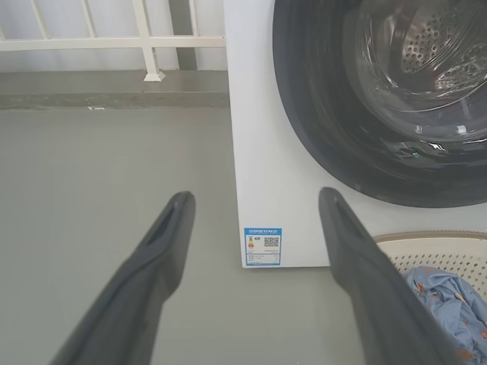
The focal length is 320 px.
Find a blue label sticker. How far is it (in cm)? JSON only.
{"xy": [261, 237], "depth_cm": 52.7}
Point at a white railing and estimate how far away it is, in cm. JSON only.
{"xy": [145, 42], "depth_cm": 107.0}
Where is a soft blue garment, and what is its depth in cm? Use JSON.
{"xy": [459, 316], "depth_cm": 41.2}
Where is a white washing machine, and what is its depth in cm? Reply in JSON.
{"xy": [448, 51], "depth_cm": 42.2}
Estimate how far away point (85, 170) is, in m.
0.833
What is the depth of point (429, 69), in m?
0.433
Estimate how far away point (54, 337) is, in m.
0.479
